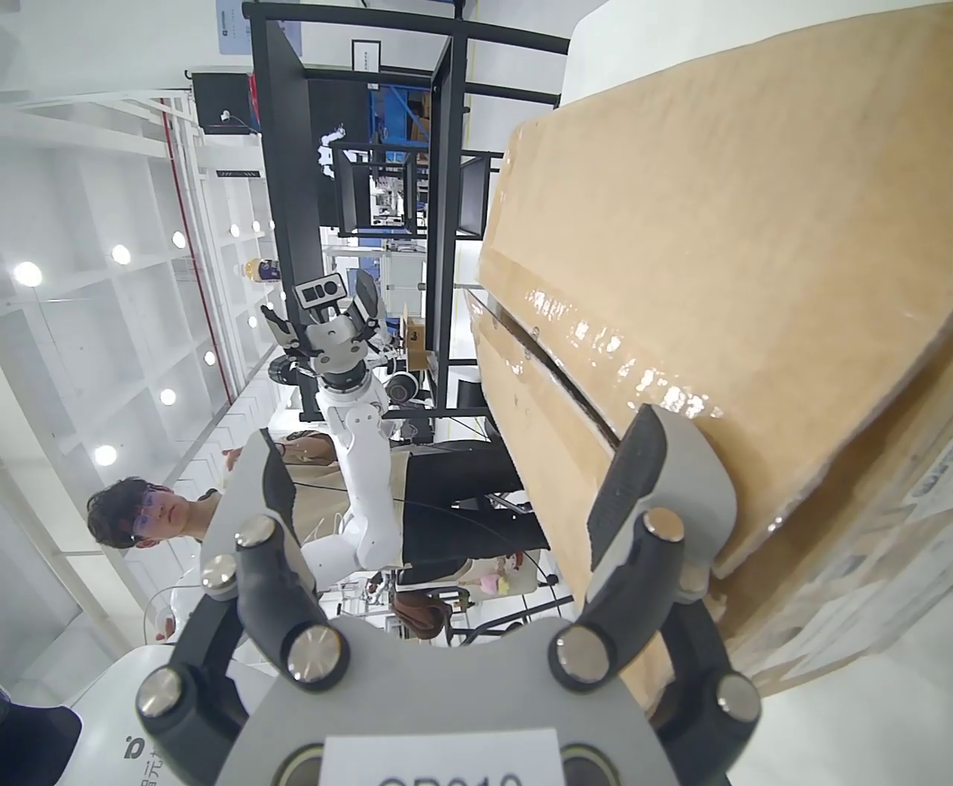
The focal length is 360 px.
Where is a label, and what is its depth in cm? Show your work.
Pixel: (494, 757)
Edge pixels: (323, 757), (560, 757)
Apparent size = 560 - 323 = 237 px
Actual size ~ 3.1 cm
Depth = focal length * actual size / apparent size = 360 * 3.1 / 237 = 4.7 cm
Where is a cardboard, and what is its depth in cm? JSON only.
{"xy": [776, 184], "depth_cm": 7.7}
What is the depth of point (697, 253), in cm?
9.2
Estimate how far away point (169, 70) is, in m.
2.76
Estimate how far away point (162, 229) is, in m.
3.82
